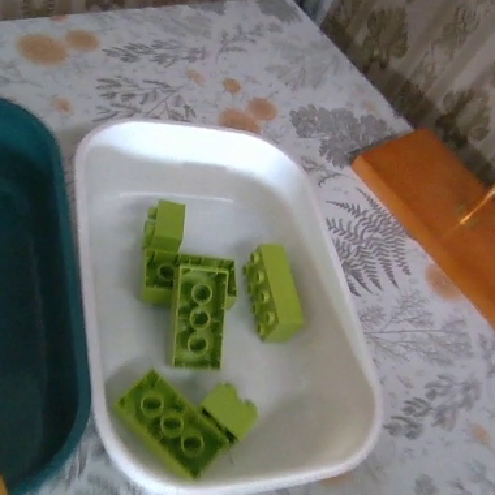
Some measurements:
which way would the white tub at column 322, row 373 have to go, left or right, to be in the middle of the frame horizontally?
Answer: left
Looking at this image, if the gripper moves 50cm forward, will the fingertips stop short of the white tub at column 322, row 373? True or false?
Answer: false
